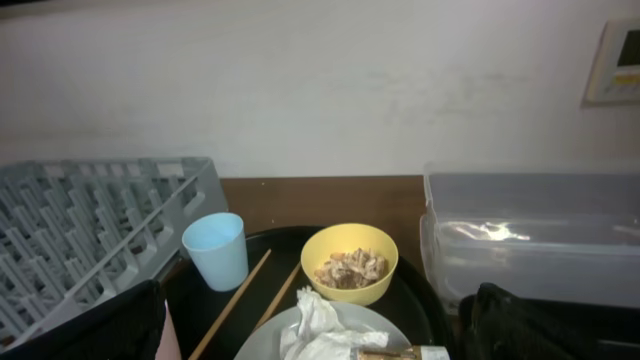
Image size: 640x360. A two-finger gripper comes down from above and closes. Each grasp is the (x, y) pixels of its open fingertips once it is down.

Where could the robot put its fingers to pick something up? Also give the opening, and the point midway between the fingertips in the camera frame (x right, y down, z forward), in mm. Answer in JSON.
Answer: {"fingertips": [[183, 260], [251, 236]], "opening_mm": 90, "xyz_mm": [-129, 90, 424]}

